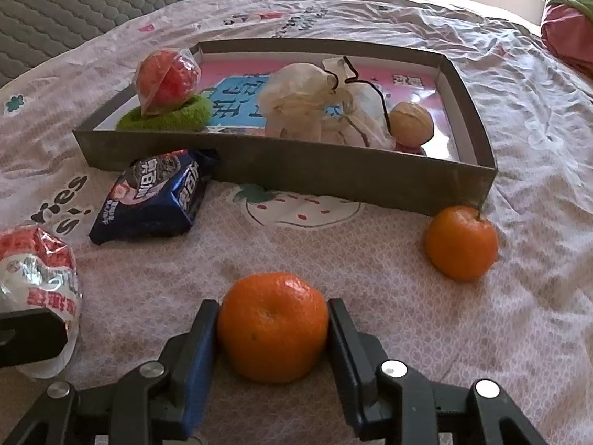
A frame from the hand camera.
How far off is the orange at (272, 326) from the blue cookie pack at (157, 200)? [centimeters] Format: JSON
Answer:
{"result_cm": 9.7}
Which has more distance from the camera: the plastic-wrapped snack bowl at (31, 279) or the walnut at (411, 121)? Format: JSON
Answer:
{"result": "walnut"}
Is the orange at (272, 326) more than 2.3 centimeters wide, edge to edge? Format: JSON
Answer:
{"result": true}
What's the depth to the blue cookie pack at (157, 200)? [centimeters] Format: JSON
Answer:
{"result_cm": 15.9}
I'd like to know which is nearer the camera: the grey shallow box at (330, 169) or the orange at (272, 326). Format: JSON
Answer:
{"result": "orange"}
